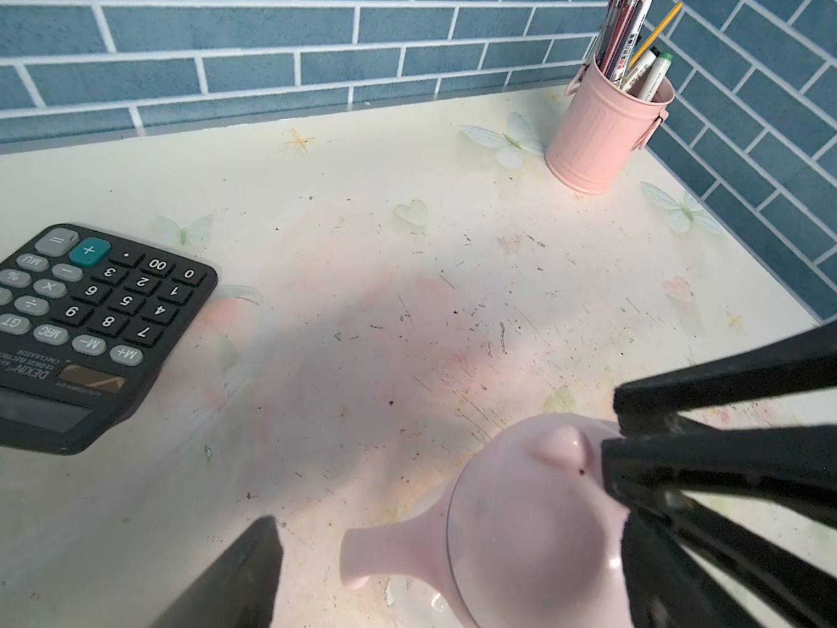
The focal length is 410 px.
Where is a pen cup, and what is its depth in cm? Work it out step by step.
Location: (609, 122)
Endpoints: (588, 193), (620, 91)
Size in the image = √((620 − 588)² + (193 − 91)²) = 107 px
Actual size ≈ 11.1 cm
Depth = focal length × actual size ÷ size in the image = 410 × 11.1 ÷ 107 = 42.5 cm
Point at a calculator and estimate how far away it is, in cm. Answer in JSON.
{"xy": [33, 363], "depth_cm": 23.4}
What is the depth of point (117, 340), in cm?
25.5
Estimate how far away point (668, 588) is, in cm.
7.6
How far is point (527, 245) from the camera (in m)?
0.42
